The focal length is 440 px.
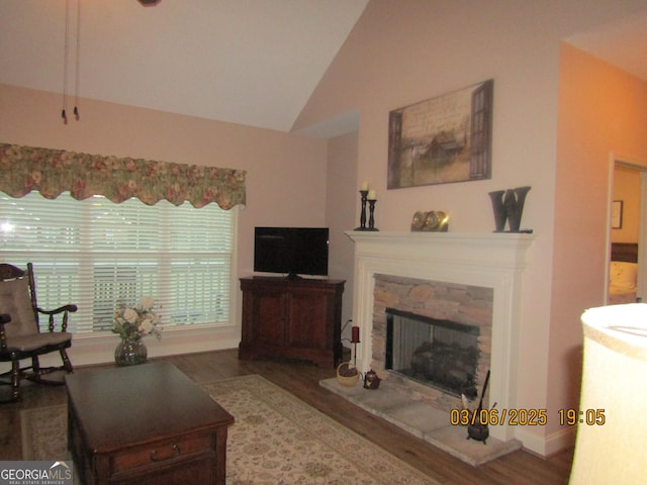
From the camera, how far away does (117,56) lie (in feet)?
14.0

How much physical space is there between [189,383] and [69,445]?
89cm

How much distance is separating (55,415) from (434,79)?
4.01 metres

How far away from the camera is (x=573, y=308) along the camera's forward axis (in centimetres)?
301

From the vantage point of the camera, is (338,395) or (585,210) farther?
(338,395)

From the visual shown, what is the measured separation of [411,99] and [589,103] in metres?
1.39

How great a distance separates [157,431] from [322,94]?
403 cm

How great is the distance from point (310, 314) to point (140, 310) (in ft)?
5.76

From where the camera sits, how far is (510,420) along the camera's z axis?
3.02m

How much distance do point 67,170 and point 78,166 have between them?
11cm

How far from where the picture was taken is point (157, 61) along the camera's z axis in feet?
14.5

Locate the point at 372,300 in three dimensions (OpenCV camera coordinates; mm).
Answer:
(466, 552, 4211)

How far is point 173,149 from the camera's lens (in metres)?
4.99

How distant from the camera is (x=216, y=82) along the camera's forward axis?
189 inches

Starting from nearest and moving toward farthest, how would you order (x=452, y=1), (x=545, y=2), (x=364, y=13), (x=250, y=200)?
(x=545, y=2) < (x=452, y=1) < (x=364, y=13) < (x=250, y=200)

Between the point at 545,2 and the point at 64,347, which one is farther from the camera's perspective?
the point at 64,347

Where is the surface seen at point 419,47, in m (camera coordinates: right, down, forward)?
(0.83, -1.69, 3.85)

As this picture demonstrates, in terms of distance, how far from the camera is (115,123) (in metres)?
4.67

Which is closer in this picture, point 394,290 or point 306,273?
point 394,290

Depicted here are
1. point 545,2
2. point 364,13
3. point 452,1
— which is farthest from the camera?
point 364,13

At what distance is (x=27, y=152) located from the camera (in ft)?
13.7

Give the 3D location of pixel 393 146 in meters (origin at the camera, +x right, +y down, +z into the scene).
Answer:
(0.64, -0.88, 4.04)

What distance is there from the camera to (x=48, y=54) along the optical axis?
4078 mm
